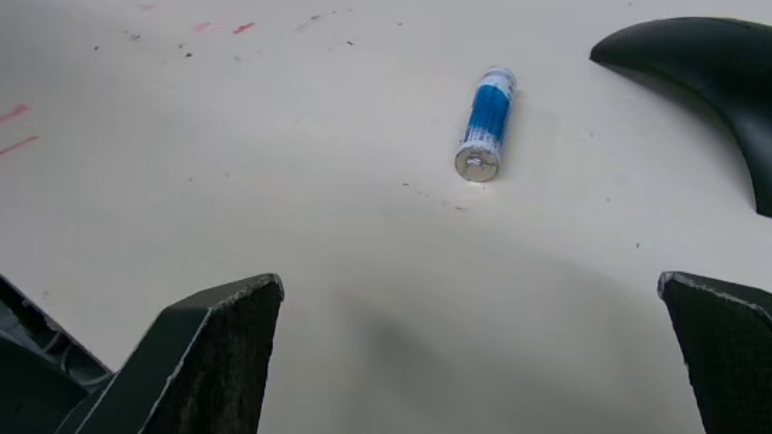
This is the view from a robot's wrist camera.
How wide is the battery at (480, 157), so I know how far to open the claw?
About 0.012 metres across.
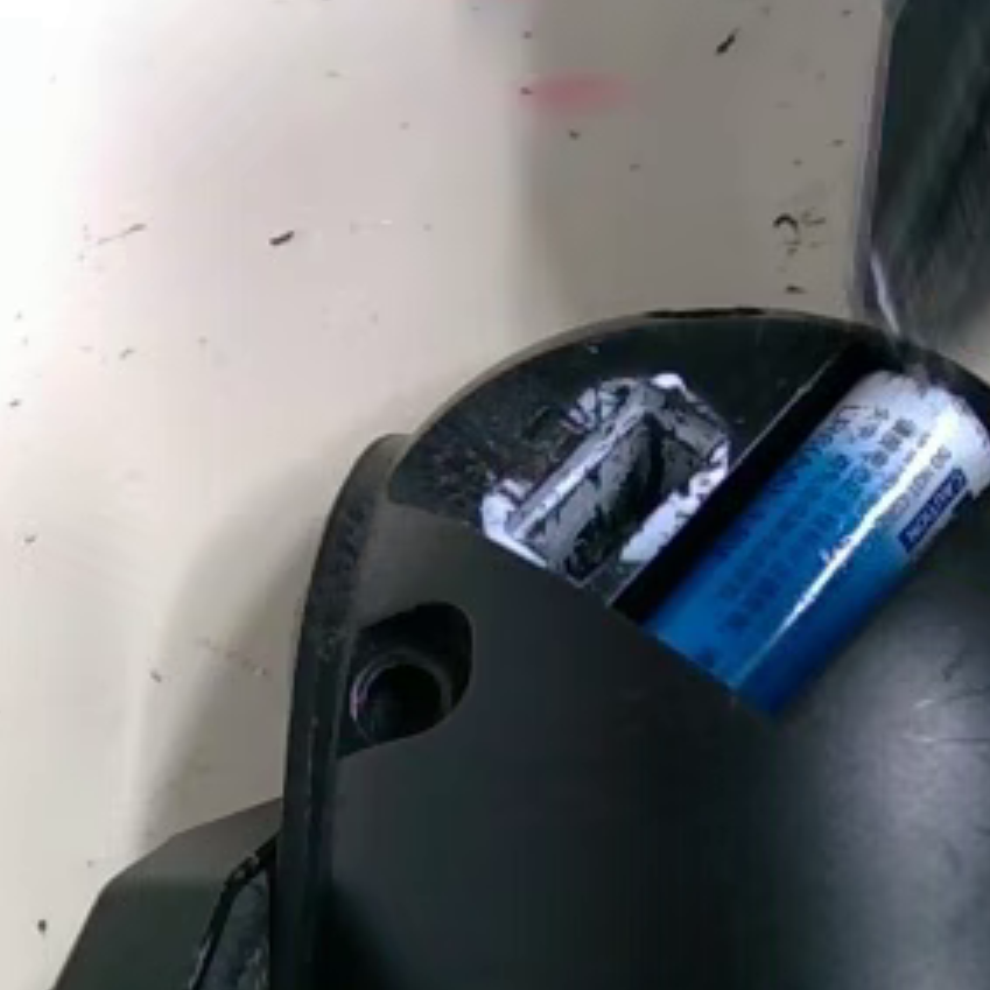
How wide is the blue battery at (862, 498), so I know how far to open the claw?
About 0.010 metres across.
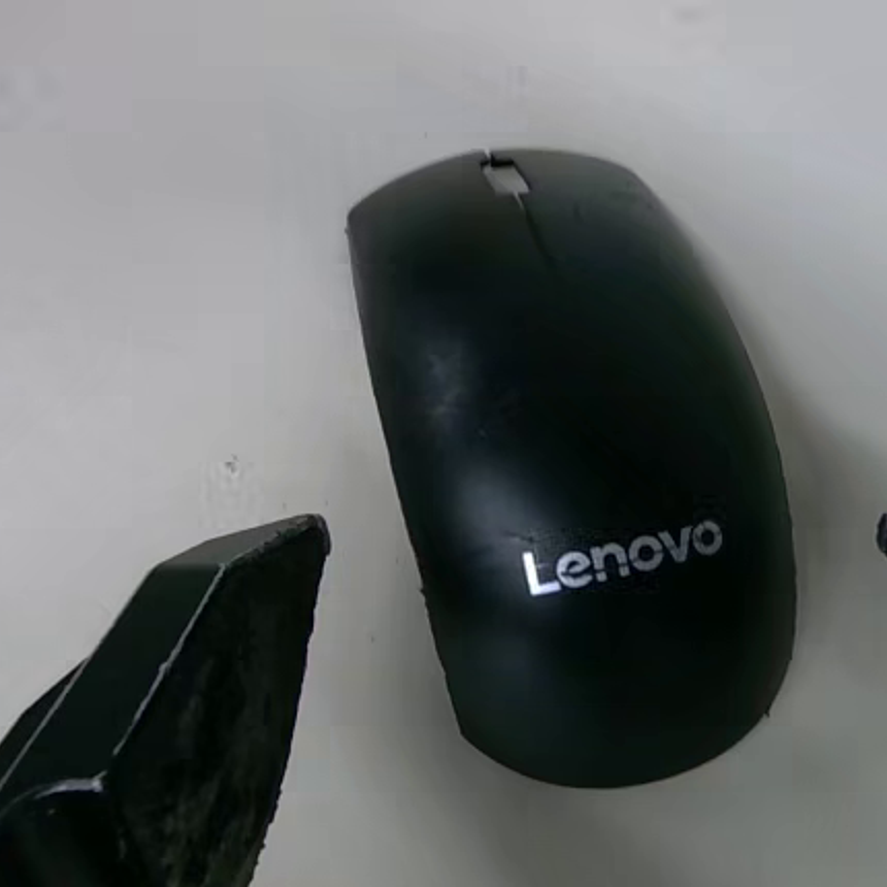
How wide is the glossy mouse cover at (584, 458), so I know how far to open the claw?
About 0.055 metres across.
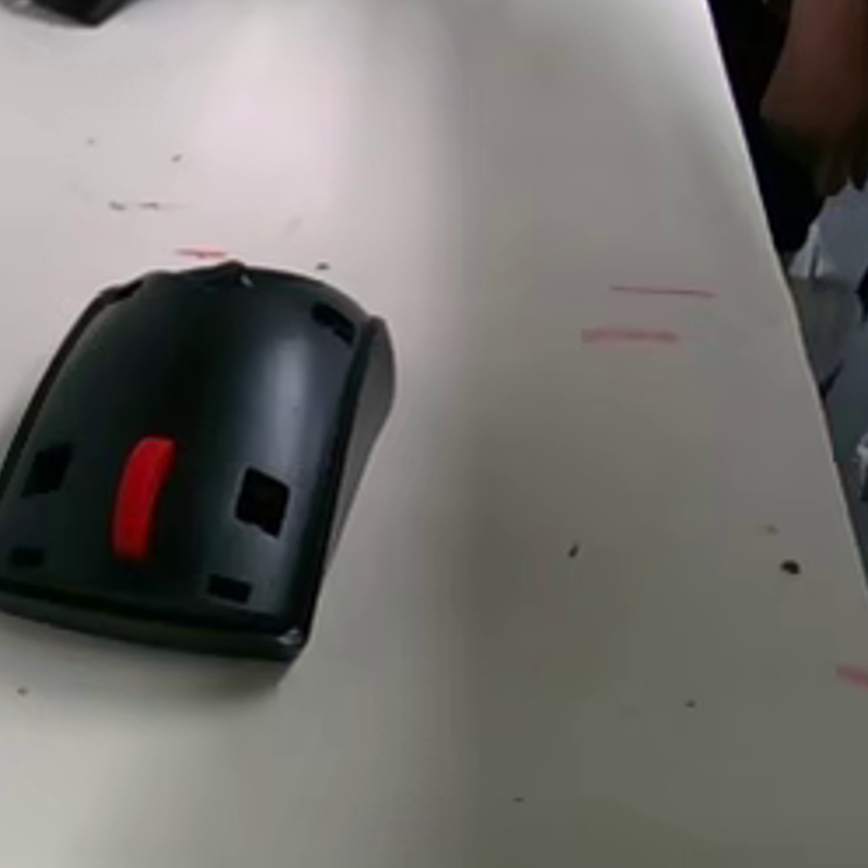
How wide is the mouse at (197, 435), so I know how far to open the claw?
About 0.060 metres across.
